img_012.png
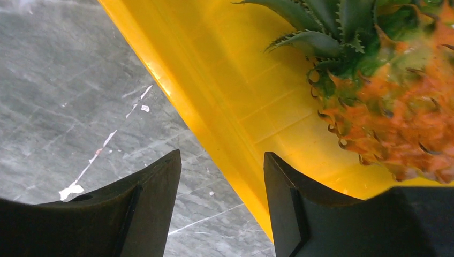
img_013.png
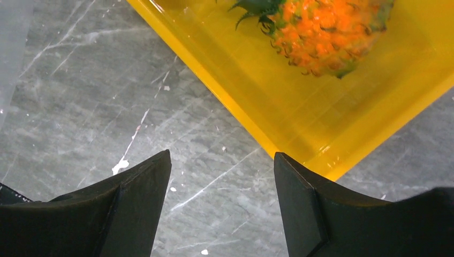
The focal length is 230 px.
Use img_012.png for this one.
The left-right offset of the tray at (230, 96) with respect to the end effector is 5 millimeters to the right.
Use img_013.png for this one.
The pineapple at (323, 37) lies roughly 142 millimeters from the fingertips.
